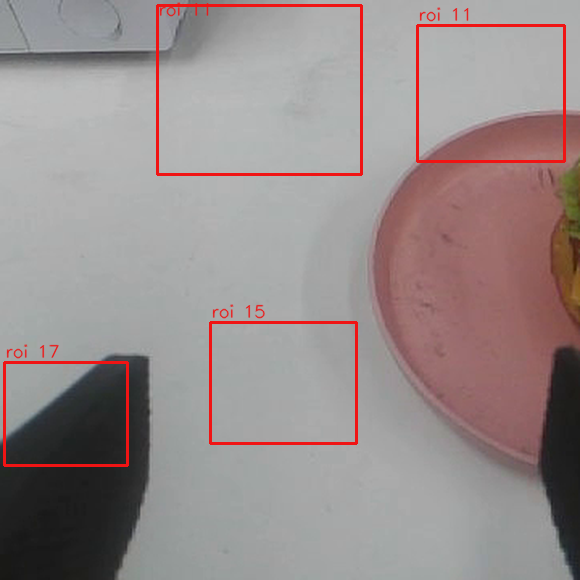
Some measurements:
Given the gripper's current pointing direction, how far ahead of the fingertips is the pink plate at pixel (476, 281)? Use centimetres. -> 26.3cm
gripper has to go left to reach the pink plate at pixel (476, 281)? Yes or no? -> no
